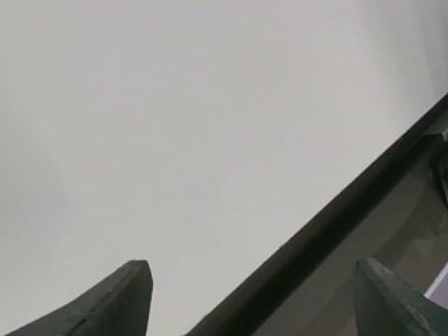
pixel (9, 139) camera range	25.7 centimetres
pixel (131, 115) depth (from camera)	29.8 centimetres
point-to-point distance pixel (9, 139)–pixel (131, 115)	6.6 centimetres
closest between pixel (112, 164) and pixel (433, 127)	pixel (112, 164)
Distance (pixel (163, 186), pixel (433, 127))	31.0 centimetres
pixel (162, 319) → pixel (112, 164) length	9.6 centimetres
